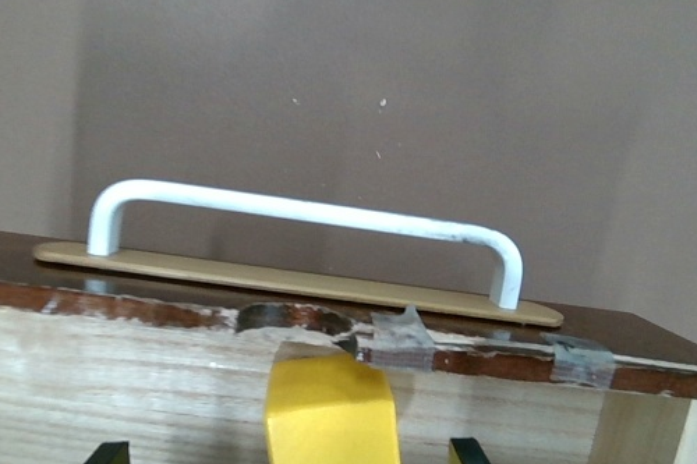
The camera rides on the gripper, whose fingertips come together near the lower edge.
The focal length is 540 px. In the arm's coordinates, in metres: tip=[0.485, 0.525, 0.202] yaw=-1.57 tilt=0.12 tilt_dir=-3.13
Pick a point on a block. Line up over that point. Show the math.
Block: at (332, 443)
Spot straight below the gripper: (296, 384)
Offset right in the picture ≈ 0.013 m
Offset up in the picture ≈ -0.018 m
Picture right, in the arm's axes = (cos(yaw), sin(yaw)) = (cos(-1.57), sin(-1.57)) = (0.001, -1.000)
Picture up, in the arm's axes = (-sin(yaw), cos(yaw)) = (1.000, 0.001)
Move = offset right × picture right + offset up × picture up = 0.013 × (0.001, -1.000) + (-0.018) × (1.000, 0.001) = (-0.018, -0.013) m
Goal = tip + move = (0.485, 0.525) + (-0.018, -0.013) = (0.467, 0.512) m
Length of the move = √((-0.018)² + (-0.013)²) = 0.022 m
Lined up before the move (within 0.02 m)? 0.022 ≥ 0.02, so no
